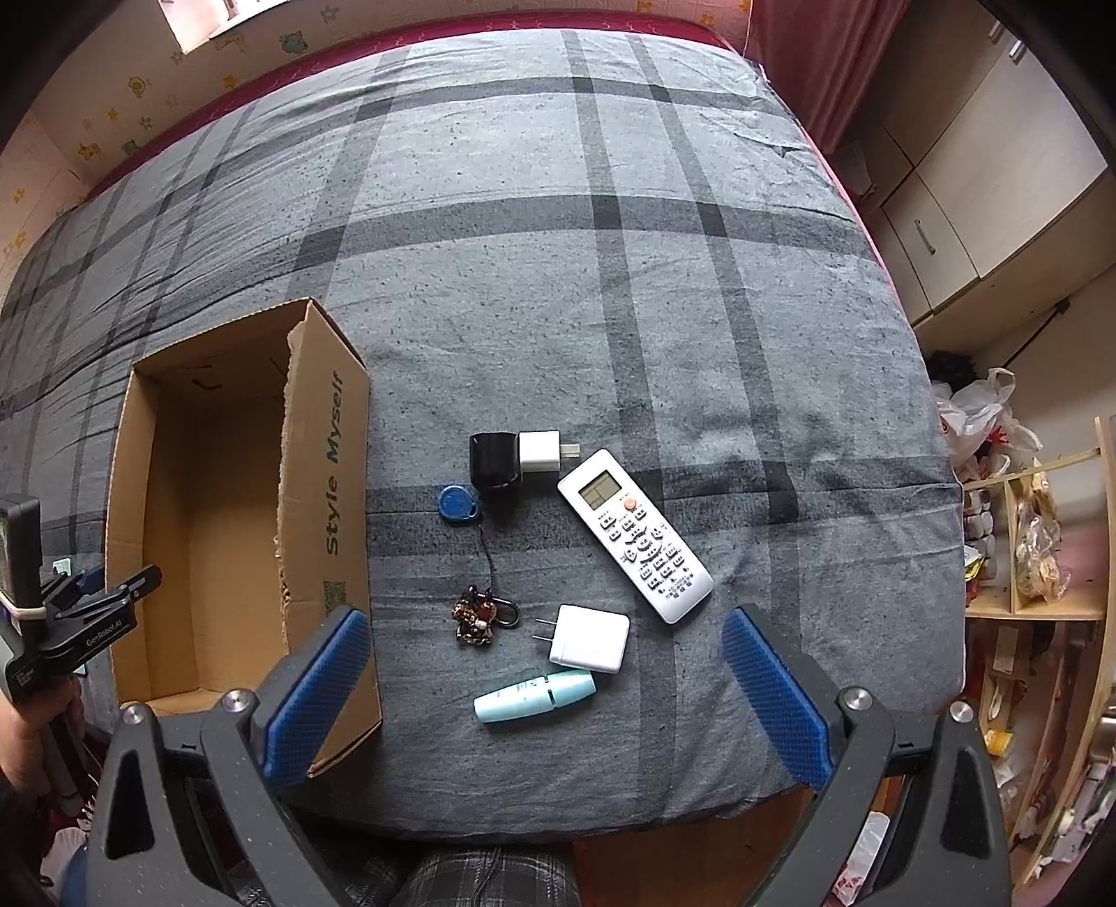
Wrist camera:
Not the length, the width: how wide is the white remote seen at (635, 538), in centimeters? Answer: 5
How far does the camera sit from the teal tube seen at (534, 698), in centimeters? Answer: 28
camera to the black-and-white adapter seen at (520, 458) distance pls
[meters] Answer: 0.31
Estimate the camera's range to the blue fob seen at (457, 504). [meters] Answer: 0.32
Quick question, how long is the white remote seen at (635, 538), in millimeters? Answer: 137
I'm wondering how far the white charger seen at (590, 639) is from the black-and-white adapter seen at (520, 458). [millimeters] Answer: 139
